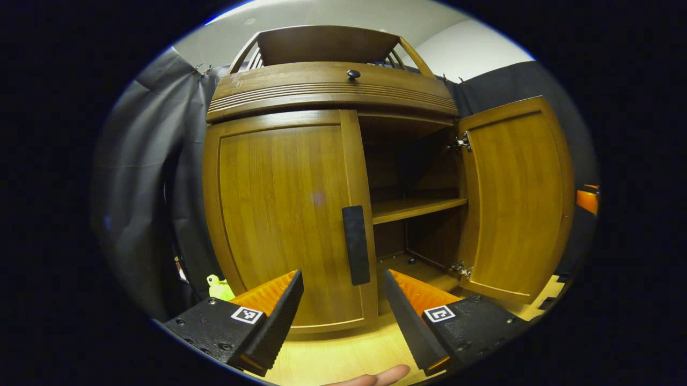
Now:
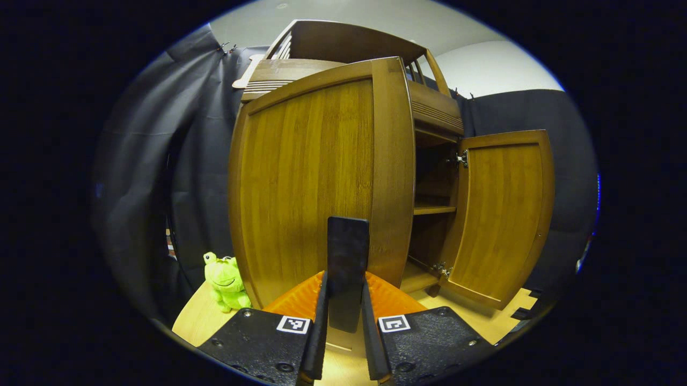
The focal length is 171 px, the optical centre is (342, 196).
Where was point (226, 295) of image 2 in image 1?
hidden
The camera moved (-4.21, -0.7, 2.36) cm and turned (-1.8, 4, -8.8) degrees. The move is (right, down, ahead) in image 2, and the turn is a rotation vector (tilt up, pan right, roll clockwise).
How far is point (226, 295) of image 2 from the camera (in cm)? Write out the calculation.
Same point in image 1: hidden, so can't triangulate
Estimated depth ≈ 30.7 cm
